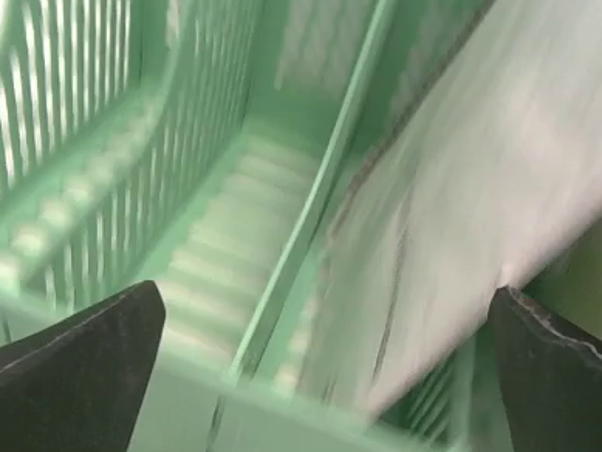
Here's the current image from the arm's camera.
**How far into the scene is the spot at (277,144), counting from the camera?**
About 43.2 centimetres

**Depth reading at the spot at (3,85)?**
About 30.1 centimetres

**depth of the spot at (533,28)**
About 21.0 centimetres

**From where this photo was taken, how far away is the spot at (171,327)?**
About 31.1 centimetres

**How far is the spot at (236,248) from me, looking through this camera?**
About 35.7 centimetres

